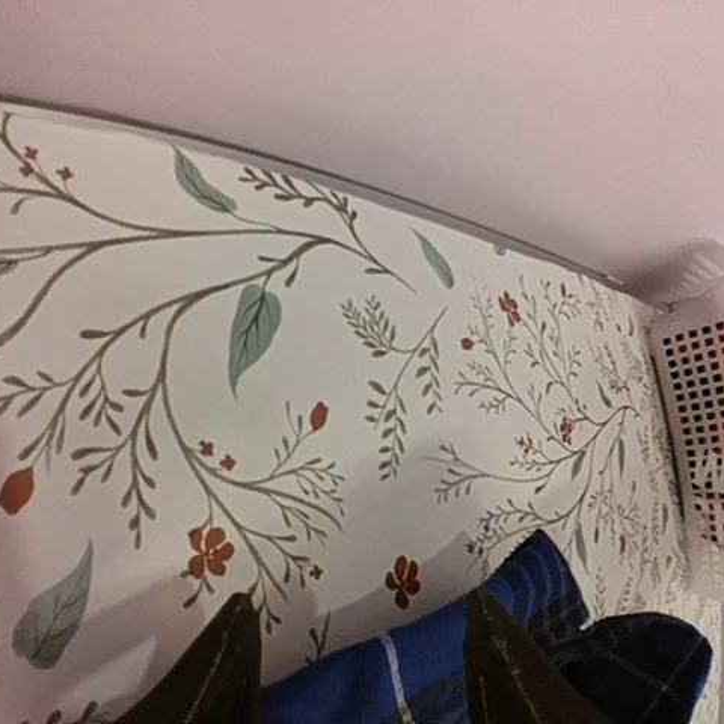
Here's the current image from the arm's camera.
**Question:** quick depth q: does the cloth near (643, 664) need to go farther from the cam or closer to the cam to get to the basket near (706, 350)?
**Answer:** Farther

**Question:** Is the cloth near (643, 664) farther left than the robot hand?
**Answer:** No

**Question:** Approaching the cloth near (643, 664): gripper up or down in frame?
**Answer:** Down

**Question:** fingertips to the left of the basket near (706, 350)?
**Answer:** Yes

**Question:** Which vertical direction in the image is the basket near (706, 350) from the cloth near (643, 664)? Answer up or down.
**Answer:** Up

